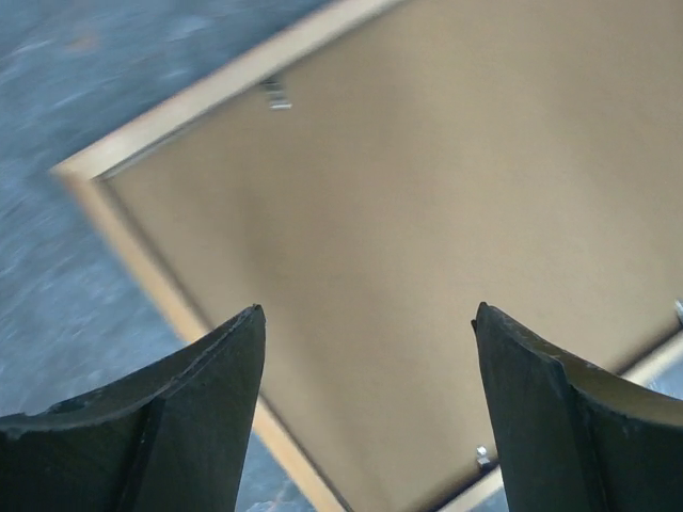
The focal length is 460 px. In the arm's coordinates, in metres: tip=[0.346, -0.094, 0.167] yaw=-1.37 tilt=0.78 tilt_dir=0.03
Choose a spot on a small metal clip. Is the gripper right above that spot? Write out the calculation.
Small metal clip: at (274, 90)
Going straight down, the gripper lands at: (332, 258)
Offset right in the picture ≈ -0.035 m
Offset up in the picture ≈ 0.105 m
Picture right, in the arm's axes = (cos(yaw), sin(yaw)) = (cos(-1.37), sin(-1.37)) = (0.199, -0.980)
Picture up, in the arm's axes = (-sin(yaw), cos(yaw)) = (0.980, 0.199)
Move = offset right · picture right + offset up · picture up = -0.035 · (0.199, -0.980) + 0.105 · (0.980, 0.199) = (0.096, 0.055) m
Target = tip + move = (0.346, -0.094) + (0.096, 0.055) = (0.442, -0.039) m
Distance to move = √(0.096² + 0.055²) = 0.111 m
Lined up (within 0.02 m)? 0.111 ≥ 0.02, so no
